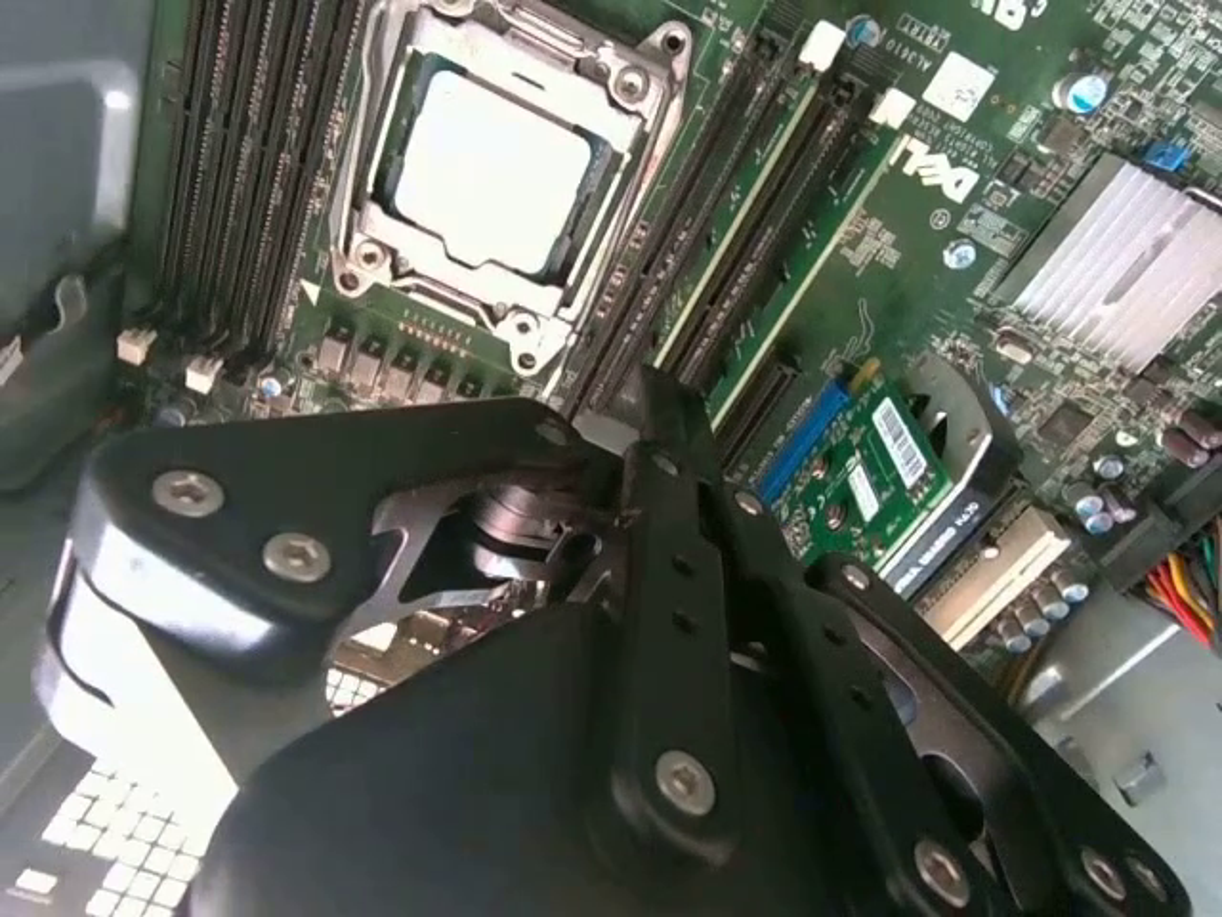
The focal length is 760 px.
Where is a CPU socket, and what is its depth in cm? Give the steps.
Location: (501, 169)
Edge pixels: (344, 150), (638, 206)
Apparent span = √((638 − 344)² + (206 − 150)²) = 299 px
Physical span ≈ 7.9 cm
Distance from the camera = focal length × physical span / apparent span = 760 × 7.9 / 299 = 20.1 cm
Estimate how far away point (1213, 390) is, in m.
0.22
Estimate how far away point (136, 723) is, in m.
0.07
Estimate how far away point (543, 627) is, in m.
0.09
